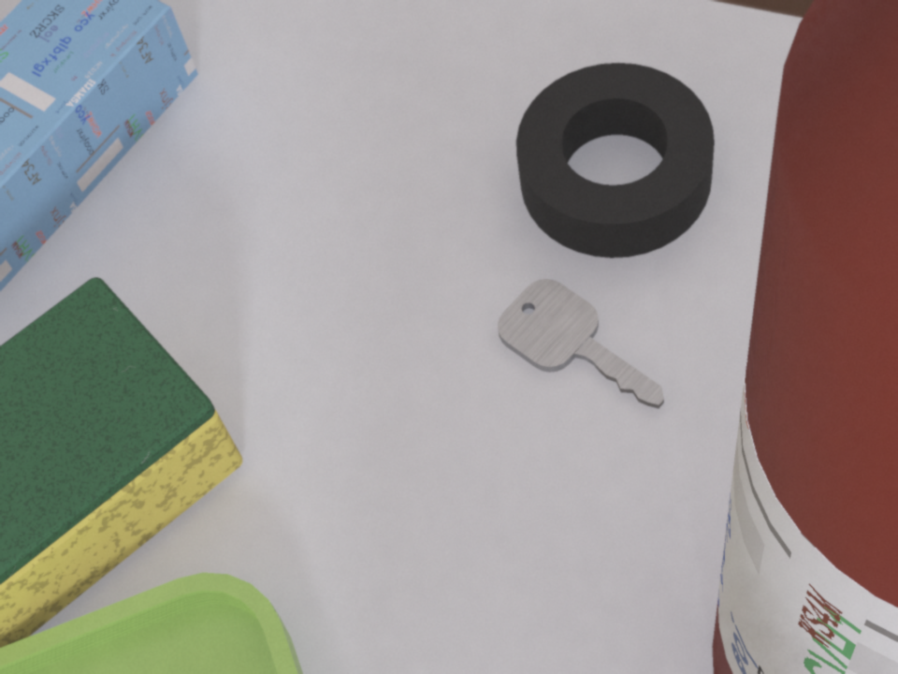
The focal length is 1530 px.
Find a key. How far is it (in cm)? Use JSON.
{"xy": [567, 338], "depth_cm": 44.9}
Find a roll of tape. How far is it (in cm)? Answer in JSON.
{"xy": [614, 112], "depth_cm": 47.6}
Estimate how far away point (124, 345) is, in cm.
42.3
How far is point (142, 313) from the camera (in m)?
0.475
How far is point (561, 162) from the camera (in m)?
0.461
